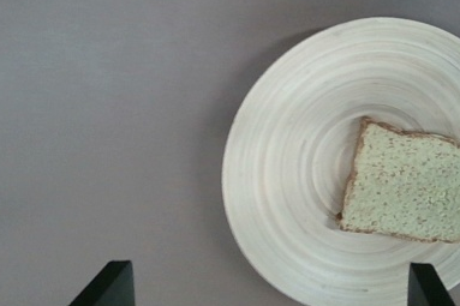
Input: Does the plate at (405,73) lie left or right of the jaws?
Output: Right.
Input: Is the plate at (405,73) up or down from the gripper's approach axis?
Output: Up.
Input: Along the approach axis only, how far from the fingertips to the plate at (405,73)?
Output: ~0.300 m.
